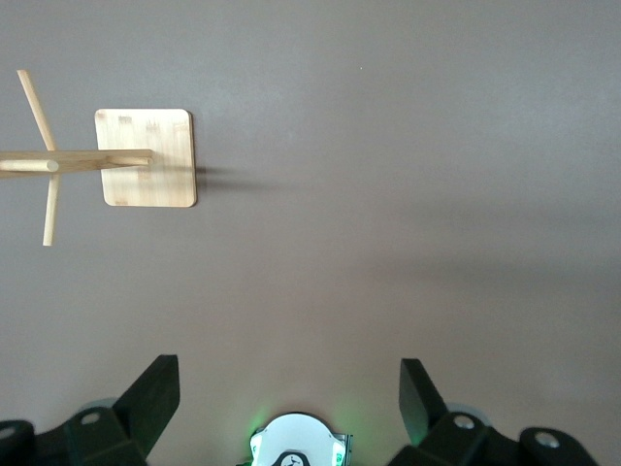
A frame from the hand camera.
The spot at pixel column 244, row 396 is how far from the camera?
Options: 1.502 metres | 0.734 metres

0.734 metres

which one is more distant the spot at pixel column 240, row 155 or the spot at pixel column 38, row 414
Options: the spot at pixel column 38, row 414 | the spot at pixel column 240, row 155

the spot at pixel column 38, row 414

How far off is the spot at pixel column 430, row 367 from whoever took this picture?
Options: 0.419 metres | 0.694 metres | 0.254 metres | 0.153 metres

0.694 metres

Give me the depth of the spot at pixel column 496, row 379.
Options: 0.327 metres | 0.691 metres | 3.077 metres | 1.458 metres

0.691 metres

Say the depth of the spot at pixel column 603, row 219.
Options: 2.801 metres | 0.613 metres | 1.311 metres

0.613 metres

